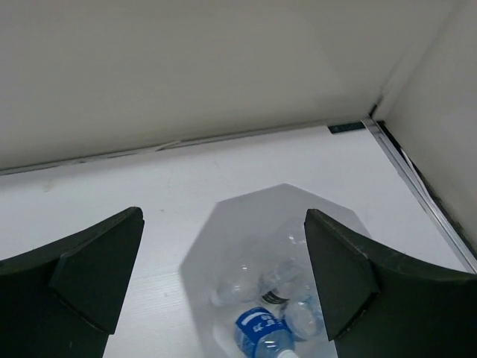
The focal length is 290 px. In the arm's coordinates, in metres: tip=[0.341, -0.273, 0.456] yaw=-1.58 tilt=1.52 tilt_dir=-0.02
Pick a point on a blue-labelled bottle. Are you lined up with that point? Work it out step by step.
Blue-labelled bottle: pixel (258, 332)
Spot straight below the gripper: (201, 340)
Error right in the image: about 0.070 m
Error up in the image: about -0.008 m, ignoring height (the point only appears above the landing spot because of the viewpoint)
Image right, in the arm's axes = (cos(yaw), sin(yaw)) = (cos(-1.58), sin(-1.58)) = (-0.009, -1.000)
Image up, in the arm's axes = (-sin(yaw), cos(yaw)) = (1.000, -0.009)
Move = error right * image right + error up * image up = 0.070 * (-0.009, -1.000) + (-0.008) * (1.000, -0.009) = (-0.009, -0.070) m
Goal = tip + move = (0.341, -0.273) + (-0.009, -0.070) = (0.332, -0.343) m
Distance to move = sqrt((-0.009)^2 + (-0.070)^2) = 0.071 m
Lined up (within 0.02 m)? 0.071 >= 0.02, so no
